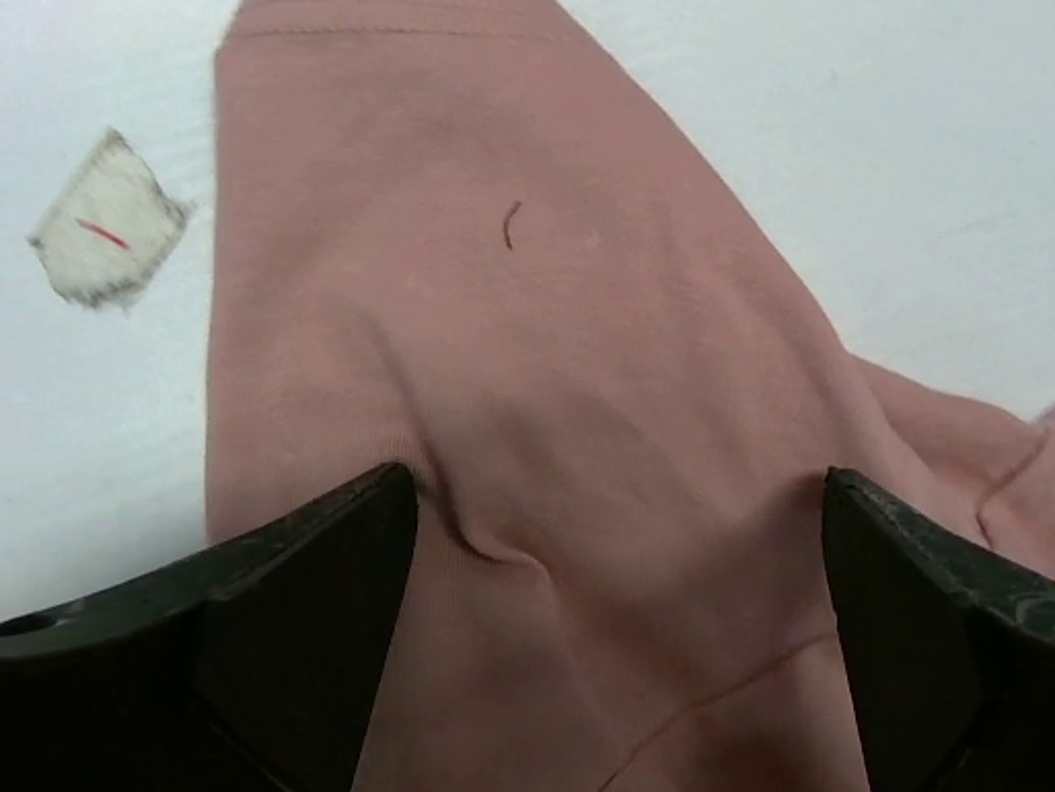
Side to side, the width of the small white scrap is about 2 centimetres.
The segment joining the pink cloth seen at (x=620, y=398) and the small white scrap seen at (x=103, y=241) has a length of 10 centimetres.
